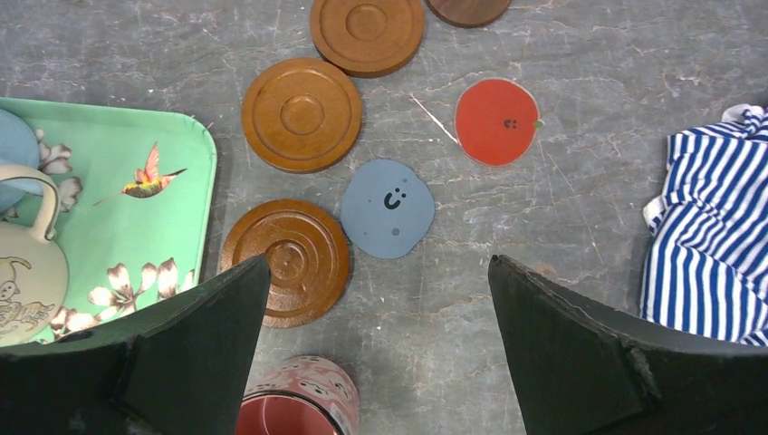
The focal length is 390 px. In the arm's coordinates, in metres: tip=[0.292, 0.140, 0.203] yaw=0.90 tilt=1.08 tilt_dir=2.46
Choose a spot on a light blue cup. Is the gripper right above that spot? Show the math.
Light blue cup: at (20, 151)
Going straight down, the gripper lands at: (377, 281)
Gap right in the image ≈ -0.302 m
Gap up in the image ≈ 0.107 m
Image right, in the arm's axes = (cos(yaw), sin(yaw)) = (cos(0.90), sin(0.90)) = (0.622, 0.783)
Image up, in the arm's axes = (-sin(yaw), cos(yaw)) = (-0.783, 0.622)
Move = gap right × image right + gap up × image up = -0.302 × (0.622, 0.783) + 0.107 × (-0.783, 0.622) = (-0.272, -0.170) m
Target = tip + move = (0.292, 0.140) + (-0.272, -0.170) = (0.020, -0.030) m
Length of the move = √((-0.272)² + (-0.170)²) = 0.321 m
Lined up (within 0.02 m)? 0.321 ≥ 0.02, so no
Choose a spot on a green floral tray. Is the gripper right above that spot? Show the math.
Green floral tray: at (126, 158)
Going straight down, the gripper lands at: (377, 281)
Gap right in the image ≈ -0.228 m
Gap up in the image ≈ 0.109 m
Image right, in the arm's axes = (cos(yaw), sin(yaw)) = (cos(0.90), sin(0.90)) = (0.622, 0.783)
Image up, in the arm's axes = (-sin(yaw), cos(yaw)) = (-0.783, 0.622)
Move = gap right × image right + gap up × image up = -0.228 × (0.622, 0.783) + 0.109 × (-0.783, 0.622) = (-0.227, -0.111) m
Target = tip + move = (0.292, 0.140) + (-0.227, -0.111) = (0.065, 0.029) m
Length of the move = √((-0.227)² + (-0.111)²) = 0.253 m
Lined up (within 0.02 m)? 0.253 ≥ 0.02, so no
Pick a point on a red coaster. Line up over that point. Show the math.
Red coaster: at (497, 111)
Going straight down, the gripper lands at: (377, 281)
Gap right in the image ≈ 0.114 m
Gap up in the image ≈ 0.159 m
Image right, in the arm's axes = (cos(yaw), sin(yaw)) = (cos(0.90), sin(0.90)) = (0.622, 0.783)
Image up, in the arm's axes = (-sin(yaw), cos(yaw)) = (-0.783, 0.622)
Move = gap right × image right + gap up × image up = 0.114 × (0.622, 0.783) + 0.159 × (-0.783, 0.622) = (-0.054, 0.188) m
Target = tip + move = (0.292, 0.140) + (-0.054, 0.188) = (0.238, 0.328) m
Length of the move = √((-0.054)² + 0.188²) = 0.196 m
Lined up before the move (within 0.02 m)? 0.196 ≥ 0.02, so no
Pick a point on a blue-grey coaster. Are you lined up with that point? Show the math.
Blue-grey coaster: at (388, 201)
Going straight down, the gripper lands at: (377, 281)
Gap right in the image ≈ 0.009 m
Gap up in the image ≈ 0.070 m
Image right, in the arm's axes = (cos(yaw), sin(yaw)) = (cos(0.90), sin(0.90)) = (0.622, 0.783)
Image up, in the arm's axes = (-sin(yaw), cos(yaw)) = (-0.783, 0.622)
Move = gap right × image right + gap up × image up = 0.009 × (0.622, 0.783) + 0.070 × (-0.783, 0.622) = (-0.049, 0.051) m
Target = tip + move = (0.292, 0.140) + (-0.049, 0.051) = (0.243, 0.191) m
Length of the move = √((-0.049)² + 0.051²) = 0.071 m
Lined up (within 0.02 m)? 0.071 ≥ 0.02, so no
